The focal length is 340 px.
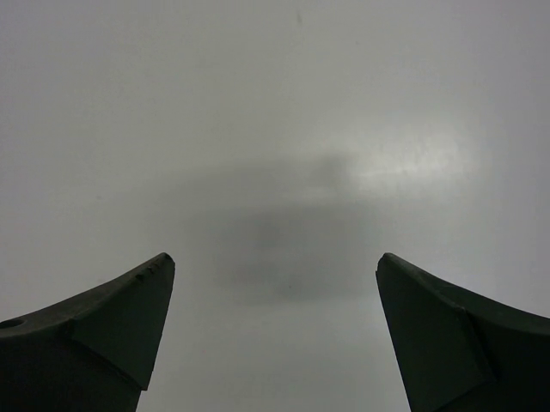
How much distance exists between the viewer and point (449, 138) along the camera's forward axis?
0.945 ft

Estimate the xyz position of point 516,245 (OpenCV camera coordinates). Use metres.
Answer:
(0.204, 0.032, 0.288)

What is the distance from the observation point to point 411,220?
299 mm

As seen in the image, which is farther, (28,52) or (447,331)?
(28,52)

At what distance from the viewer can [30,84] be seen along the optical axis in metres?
0.342

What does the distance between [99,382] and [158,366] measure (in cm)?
30.3

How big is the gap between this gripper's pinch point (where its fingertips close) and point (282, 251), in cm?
17.2

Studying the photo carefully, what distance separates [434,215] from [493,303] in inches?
8.91

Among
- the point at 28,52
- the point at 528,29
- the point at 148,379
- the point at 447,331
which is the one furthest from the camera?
the point at 28,52

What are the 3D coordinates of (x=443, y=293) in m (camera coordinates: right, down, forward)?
(0.046, 0.024, 0.094)

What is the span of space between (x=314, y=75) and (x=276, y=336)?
0.815 ft

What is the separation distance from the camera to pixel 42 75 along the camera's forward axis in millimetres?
339

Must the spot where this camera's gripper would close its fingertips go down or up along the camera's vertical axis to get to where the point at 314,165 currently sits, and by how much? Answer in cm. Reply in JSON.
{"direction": "up", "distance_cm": 6.2}

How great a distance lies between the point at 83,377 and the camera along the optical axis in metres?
0.079

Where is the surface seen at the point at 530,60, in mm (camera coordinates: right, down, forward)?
(205, -121, 273)

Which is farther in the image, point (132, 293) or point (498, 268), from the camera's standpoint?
point (498, 268)

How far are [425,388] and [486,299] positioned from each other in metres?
0.034

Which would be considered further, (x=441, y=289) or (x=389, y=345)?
(x=389, y=345)

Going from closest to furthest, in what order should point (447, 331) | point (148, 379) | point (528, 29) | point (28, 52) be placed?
point (447, 331)
point (148, 379)
point (528, 29)
point (28, 52)

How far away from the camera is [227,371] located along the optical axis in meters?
0.341

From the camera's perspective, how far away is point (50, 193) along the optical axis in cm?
35.1

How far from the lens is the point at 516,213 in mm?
285

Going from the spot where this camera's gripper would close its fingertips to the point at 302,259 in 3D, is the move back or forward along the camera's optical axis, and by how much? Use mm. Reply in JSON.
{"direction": "forward", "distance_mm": 169}

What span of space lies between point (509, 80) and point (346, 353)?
278 millimetres

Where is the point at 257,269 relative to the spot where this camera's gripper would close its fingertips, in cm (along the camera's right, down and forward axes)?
(-1.9, 3.6, 17.7)

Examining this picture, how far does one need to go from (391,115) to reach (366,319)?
0.187 meters

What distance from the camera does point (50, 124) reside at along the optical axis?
0.343 metres
